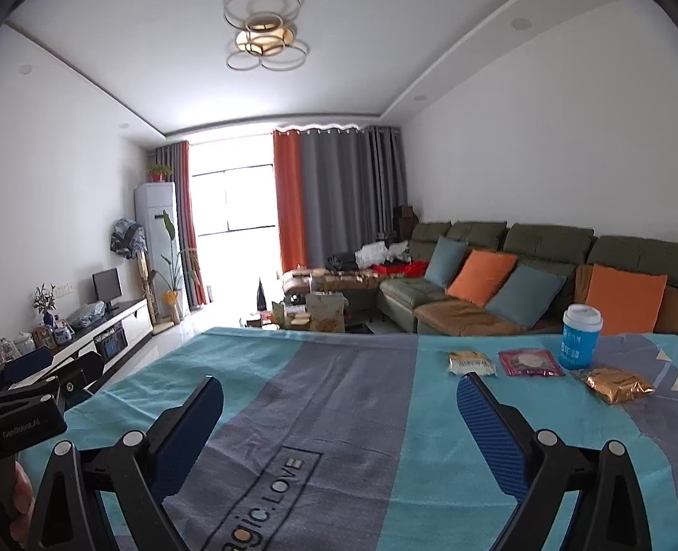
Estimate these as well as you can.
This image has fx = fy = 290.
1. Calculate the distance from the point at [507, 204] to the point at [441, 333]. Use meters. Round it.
Approximately 1.08 meters.
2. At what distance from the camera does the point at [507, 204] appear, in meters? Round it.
Approximately 1.73 meters.
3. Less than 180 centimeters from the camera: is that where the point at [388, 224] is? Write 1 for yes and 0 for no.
0
